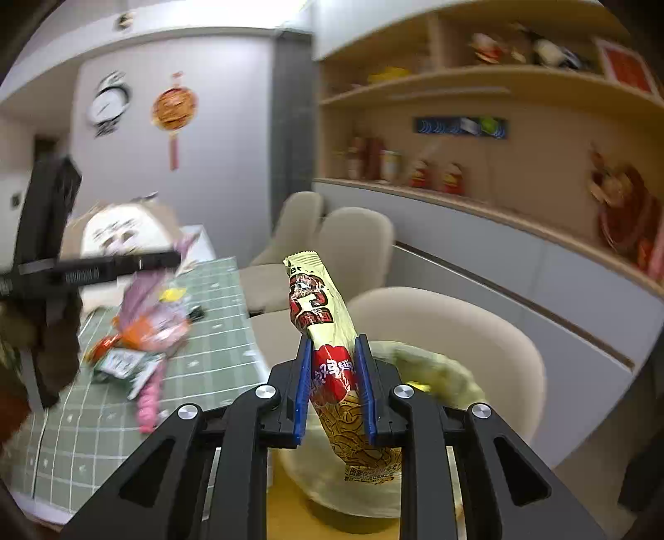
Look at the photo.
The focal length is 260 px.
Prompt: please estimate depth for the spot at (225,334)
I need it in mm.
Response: 446 mm

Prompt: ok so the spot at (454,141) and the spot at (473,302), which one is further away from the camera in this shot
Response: The spot at (454,141)

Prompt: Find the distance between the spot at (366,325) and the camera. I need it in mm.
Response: 390 mm

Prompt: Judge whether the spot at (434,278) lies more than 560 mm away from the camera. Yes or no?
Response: Yes

